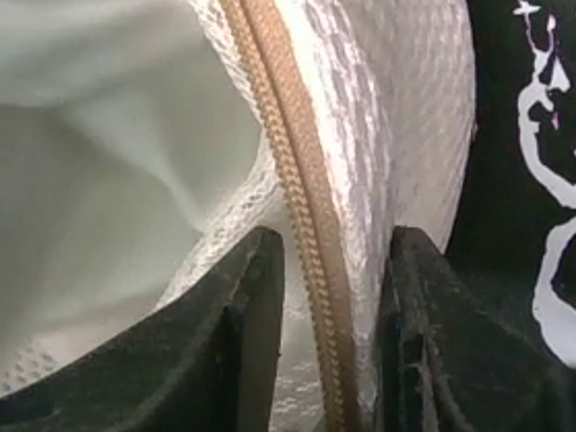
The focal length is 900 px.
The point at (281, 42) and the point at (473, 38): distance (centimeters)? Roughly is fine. Roughly 8 cm.
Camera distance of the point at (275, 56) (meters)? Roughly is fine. I'd say 0.12 m.
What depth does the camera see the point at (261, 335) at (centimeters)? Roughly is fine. Maybe 12 cm.
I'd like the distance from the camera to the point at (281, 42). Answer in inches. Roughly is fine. The camera is 5 in from the point at (281, 42).
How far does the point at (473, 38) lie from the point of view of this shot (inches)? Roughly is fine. Around 7 in.
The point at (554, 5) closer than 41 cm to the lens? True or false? True
